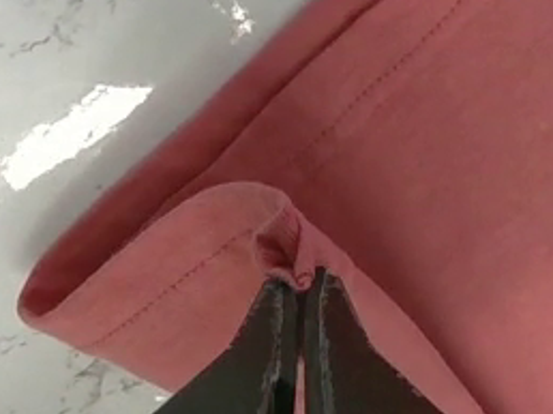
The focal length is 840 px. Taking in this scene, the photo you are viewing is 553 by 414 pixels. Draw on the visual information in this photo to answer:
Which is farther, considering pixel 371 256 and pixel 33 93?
pixel 371 256

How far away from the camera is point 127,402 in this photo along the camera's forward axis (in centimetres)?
22.6

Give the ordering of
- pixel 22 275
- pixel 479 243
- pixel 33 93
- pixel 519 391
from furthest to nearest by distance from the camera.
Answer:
pixel 519 391
pixel 479 243
pixel 22 275
pixel 33 93

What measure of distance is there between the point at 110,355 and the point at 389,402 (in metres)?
0.12

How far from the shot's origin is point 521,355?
250mm

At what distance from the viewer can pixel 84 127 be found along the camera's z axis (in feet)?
0.60

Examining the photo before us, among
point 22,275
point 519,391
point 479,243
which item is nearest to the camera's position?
point 22,275

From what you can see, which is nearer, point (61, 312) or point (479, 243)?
point (61, 312)

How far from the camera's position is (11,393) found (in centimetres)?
21.6

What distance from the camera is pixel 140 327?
193 mm

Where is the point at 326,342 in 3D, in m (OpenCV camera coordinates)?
(0.007, 0.018, 0.111)

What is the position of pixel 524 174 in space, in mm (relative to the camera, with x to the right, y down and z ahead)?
(64, -8, 215)

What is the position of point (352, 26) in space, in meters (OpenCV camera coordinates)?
(0.017, -0.040, 0.183)

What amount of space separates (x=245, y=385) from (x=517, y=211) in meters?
0.14

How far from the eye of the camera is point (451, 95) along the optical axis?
0.20m

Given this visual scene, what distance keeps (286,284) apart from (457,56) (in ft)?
0.26

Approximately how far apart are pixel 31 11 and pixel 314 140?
6.8 cm

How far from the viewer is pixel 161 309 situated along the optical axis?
0.623 feet

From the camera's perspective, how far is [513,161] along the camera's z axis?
21.2 cm

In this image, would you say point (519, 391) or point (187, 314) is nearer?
point (187, 314)

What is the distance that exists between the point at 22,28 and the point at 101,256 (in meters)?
0.06

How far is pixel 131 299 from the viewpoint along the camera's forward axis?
190 millimetres

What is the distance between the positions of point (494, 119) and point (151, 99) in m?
0.08
